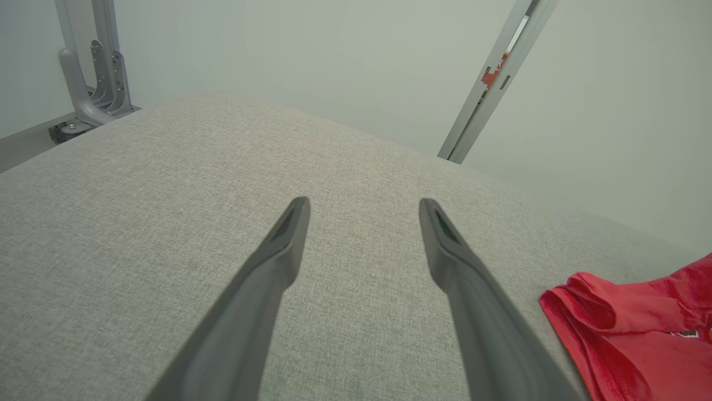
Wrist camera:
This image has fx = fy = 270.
how far between the metal bracket at <94, 84> and the point at <338, 321> 1105 millimetres
Range to the metal bracket at <94, 84>? 808 millimetres
In this picture, how far from the camera is the point at <338, 321>? 189 millimetres
